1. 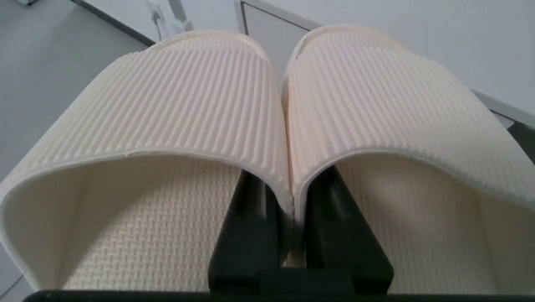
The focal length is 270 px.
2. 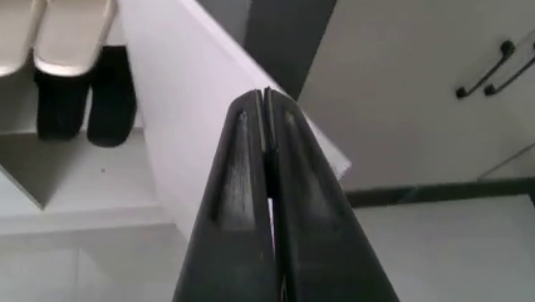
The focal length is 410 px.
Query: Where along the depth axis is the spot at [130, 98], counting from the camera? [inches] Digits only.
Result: 28
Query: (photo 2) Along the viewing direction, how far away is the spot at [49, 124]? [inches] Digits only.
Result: 27
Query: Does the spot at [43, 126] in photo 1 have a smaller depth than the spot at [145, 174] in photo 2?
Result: Nope
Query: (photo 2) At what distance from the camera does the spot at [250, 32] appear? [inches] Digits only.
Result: 34
